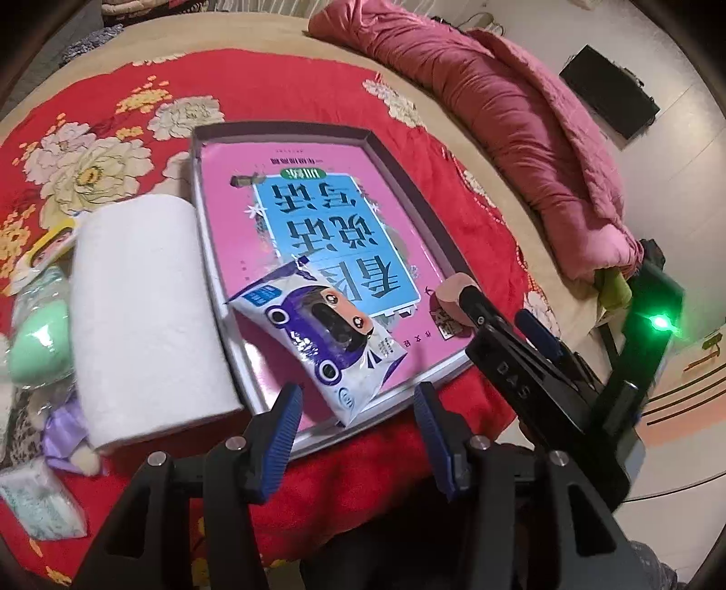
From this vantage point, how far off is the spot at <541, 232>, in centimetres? Approximately 48.9 cm.
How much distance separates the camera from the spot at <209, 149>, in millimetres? Approximately 215 mm.
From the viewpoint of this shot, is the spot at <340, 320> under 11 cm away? Nope.
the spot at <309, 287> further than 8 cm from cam Yep.
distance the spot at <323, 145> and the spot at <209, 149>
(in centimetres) Approximately 13.9 cm.
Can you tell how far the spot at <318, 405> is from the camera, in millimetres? Approximately 174 mm.
